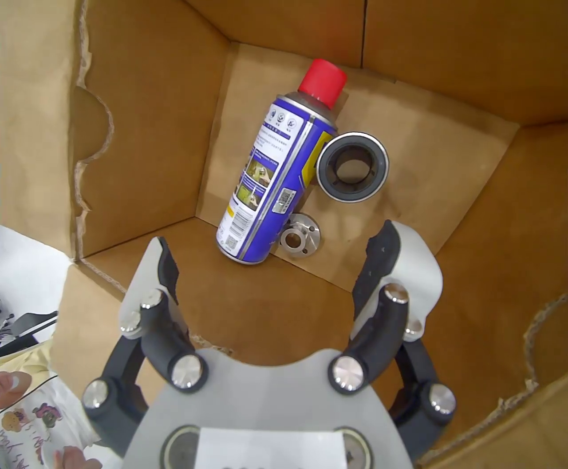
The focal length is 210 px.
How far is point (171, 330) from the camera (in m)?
0.070
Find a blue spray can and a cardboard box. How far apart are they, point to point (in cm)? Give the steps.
Blue spray can: at (276, 178), depth ≈ 18.1 cm
Cardboard box: at (146, 110), depth ≈ 17.2 cm
Offset in the image plane ≈ 12.1 cm
Depth offset = 18.1 - 17.2 = 0.9 cm
Distance = √(offset in the image plane² + depth offset²) = √(12.1² + 0.9²) = 12.1 cm
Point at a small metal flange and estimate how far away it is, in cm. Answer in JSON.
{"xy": [301, 240], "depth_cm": 23.9}
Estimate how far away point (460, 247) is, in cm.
18.0
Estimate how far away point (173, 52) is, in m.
0.167
